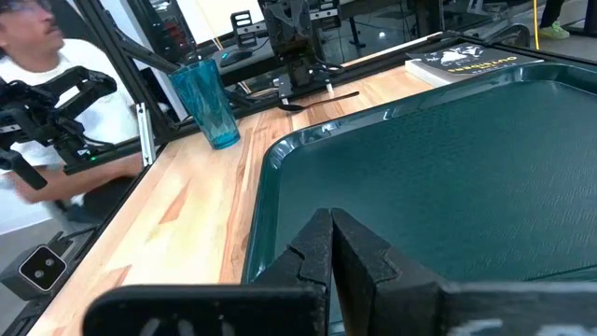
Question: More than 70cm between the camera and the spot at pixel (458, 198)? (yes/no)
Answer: No.

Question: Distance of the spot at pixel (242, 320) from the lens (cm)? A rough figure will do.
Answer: 4cm.

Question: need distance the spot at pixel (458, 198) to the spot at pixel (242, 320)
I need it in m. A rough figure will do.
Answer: 0.30m.

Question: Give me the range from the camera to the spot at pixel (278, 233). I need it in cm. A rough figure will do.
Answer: 33cm.

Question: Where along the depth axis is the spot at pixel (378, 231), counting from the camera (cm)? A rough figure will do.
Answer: 29cm.

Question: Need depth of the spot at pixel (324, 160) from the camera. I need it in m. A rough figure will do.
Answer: 0.44m.

